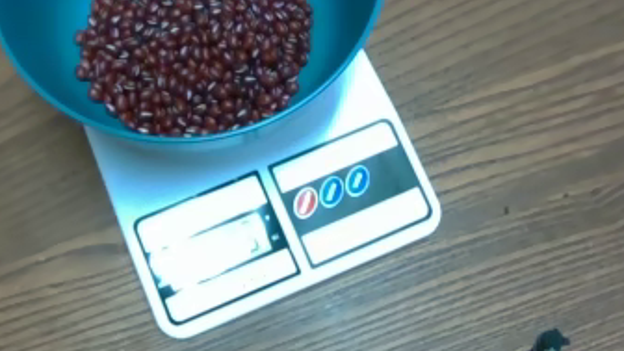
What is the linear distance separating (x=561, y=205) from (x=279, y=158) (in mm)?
152

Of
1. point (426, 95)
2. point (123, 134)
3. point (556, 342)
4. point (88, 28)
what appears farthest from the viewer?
point (426, 95)

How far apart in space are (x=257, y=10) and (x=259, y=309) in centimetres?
15.2

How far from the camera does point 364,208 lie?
30.9 centimetres

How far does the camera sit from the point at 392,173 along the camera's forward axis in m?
0.313

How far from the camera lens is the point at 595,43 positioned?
0.365 metres

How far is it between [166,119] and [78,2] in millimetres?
77

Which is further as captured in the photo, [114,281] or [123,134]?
[114,281]

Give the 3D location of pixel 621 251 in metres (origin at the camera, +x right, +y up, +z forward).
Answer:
(0.158, -0.039, 0.332)

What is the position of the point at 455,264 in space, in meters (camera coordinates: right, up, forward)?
(0.072, -0.046, 0.322)

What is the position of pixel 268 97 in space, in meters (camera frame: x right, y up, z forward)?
(-0.022, 0.038, 0.295)

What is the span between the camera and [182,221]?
295 millimetres

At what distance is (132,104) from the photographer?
0.285m

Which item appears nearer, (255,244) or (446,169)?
(255,244)

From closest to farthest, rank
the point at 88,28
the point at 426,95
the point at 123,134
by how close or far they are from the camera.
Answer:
the point at 123,134, the point at 88,28, the point at 426,95

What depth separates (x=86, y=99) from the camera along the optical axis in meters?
0.277

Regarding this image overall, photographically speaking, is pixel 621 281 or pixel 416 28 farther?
pixel 416 28

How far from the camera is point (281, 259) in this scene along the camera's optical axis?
29.9 centimetres

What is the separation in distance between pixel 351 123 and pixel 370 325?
10.3 centimetres

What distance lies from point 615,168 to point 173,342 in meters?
0.252

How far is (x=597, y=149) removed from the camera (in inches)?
13.64

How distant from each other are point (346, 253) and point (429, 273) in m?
0.047

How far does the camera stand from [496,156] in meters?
0.340
